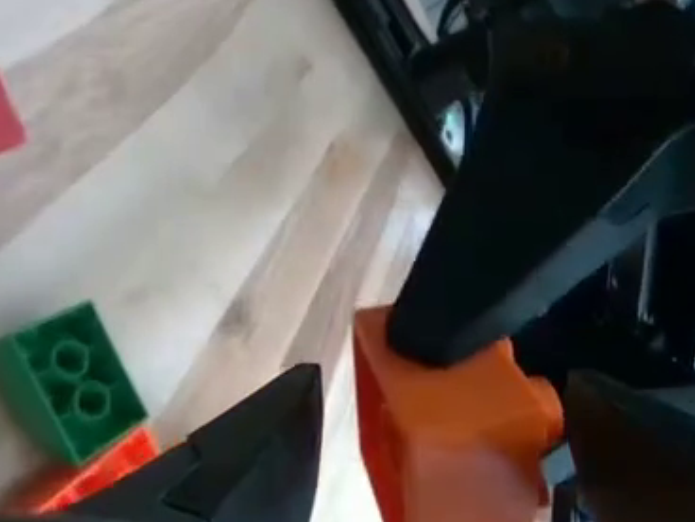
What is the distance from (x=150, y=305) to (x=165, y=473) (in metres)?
0.213

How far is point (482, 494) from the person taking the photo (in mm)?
83

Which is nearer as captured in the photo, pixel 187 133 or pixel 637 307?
pixel 637 307

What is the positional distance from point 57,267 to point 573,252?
0.205 meters

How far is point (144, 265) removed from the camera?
27.2 cm

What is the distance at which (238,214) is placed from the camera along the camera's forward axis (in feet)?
1.091

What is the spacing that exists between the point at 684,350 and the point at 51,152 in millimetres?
236

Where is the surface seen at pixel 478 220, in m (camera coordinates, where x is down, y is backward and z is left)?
(-0.007, -0.104, -0.023)

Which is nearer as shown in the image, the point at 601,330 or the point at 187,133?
the point at 601,330

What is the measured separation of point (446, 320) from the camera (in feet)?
0.296

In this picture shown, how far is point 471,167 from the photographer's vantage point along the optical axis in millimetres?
114

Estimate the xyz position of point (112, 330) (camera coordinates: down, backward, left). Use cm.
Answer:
(2.8, -25.0, 9.3)

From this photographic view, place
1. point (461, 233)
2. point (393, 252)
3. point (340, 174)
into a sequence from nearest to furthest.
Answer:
point (461, 233) → point (340, 174) → point (393, 252)

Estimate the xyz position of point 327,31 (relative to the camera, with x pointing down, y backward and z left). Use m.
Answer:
(-0.173, -0.471, 0.014)

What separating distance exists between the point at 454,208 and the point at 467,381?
3.4cm

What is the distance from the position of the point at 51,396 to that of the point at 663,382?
0.188 metres

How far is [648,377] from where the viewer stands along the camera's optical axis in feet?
0.441

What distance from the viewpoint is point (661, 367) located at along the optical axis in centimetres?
13.7

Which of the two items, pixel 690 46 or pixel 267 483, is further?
pixel 690 46

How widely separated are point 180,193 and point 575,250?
0.784 ft

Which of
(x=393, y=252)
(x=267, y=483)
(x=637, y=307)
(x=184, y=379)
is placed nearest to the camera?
(x=267, y=483)

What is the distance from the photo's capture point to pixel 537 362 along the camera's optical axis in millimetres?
141

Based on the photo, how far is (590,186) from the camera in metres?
0.101
